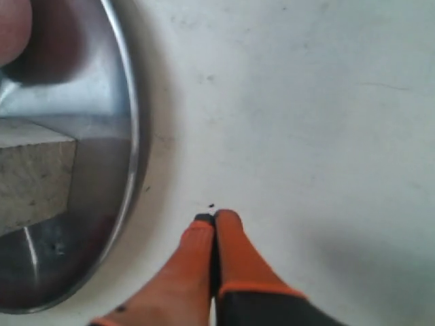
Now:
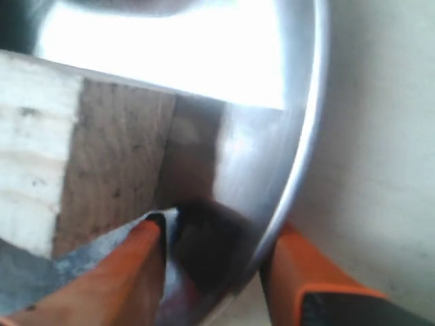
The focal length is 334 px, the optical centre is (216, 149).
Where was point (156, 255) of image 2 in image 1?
on the gripper
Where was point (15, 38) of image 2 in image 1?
out of view
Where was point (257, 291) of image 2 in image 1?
out of view
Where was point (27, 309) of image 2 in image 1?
on the gripper
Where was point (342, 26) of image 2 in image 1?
out of view
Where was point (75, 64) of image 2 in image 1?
out of view
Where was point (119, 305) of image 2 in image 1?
on the gripper
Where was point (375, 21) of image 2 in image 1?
out of view
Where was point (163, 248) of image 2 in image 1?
on the gripper
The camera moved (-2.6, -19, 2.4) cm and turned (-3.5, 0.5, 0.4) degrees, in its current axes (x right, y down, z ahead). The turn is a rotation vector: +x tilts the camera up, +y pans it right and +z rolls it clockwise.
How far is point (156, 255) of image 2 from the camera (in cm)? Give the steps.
In image 1: it moves with the camera, so can't triangulate
Depth by eye ~ 9.9 cm
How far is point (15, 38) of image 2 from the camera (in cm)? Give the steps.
In image 1: out of view, so can't triangulate
Depth by eye ~ 14.8 cm
